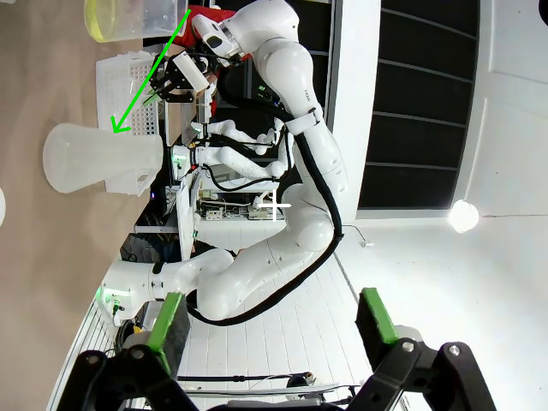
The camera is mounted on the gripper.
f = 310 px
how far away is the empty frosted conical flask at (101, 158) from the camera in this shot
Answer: Maybe 0.38 m.
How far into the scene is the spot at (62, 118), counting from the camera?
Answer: Maybe 0.38 m.
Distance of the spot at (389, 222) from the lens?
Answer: The depth is 5.32 m.
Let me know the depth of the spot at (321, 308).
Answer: The camera is 3.58 m from the spot at (321, 308).
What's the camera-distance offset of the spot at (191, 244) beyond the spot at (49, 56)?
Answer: 2.07 m more distance.
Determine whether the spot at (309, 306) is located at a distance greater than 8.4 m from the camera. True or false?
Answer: false
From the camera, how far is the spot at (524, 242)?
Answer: Looks like 3.46 m.
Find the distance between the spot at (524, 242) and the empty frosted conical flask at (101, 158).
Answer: The distance is about 5.03 m.
